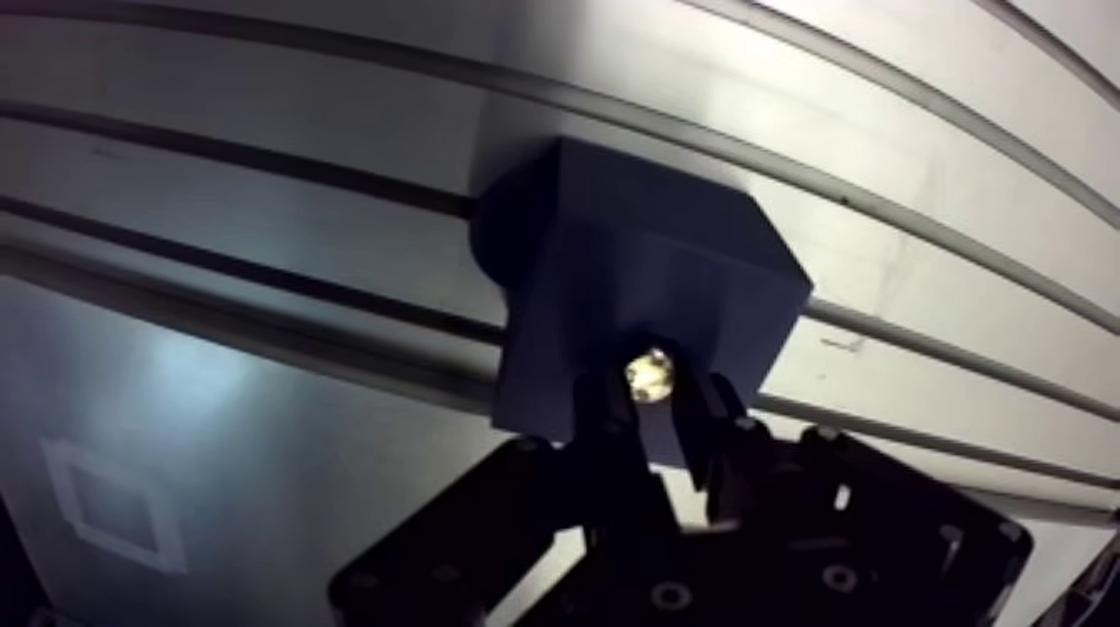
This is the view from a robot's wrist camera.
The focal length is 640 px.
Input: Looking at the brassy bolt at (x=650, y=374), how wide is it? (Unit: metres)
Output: I'd estimate 0.014m.
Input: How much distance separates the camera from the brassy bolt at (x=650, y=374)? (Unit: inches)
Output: 6.8in, roughly.
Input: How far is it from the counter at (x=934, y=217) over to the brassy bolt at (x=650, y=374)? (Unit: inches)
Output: ~6.0in
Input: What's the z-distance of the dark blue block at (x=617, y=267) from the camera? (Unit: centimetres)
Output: Around 16.5cm.
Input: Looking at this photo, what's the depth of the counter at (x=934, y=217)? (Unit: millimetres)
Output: It's roughly 224mm from the lens.
